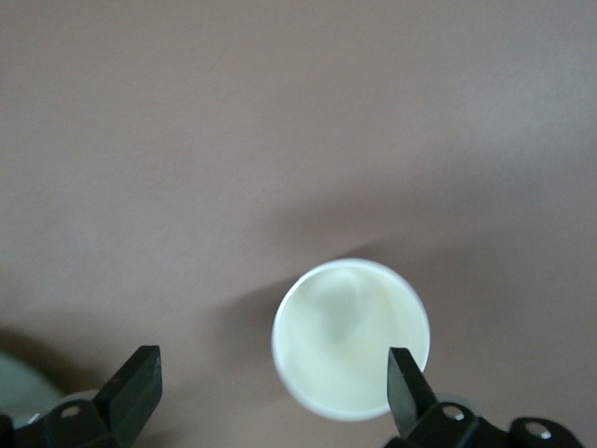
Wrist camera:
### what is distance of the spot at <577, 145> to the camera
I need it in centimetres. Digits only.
27.6

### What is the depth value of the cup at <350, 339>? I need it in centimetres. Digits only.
27.0

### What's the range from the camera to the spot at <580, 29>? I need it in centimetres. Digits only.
27.6

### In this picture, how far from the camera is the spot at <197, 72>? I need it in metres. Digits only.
0.272

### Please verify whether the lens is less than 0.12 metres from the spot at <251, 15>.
No.

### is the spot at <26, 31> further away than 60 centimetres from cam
No.

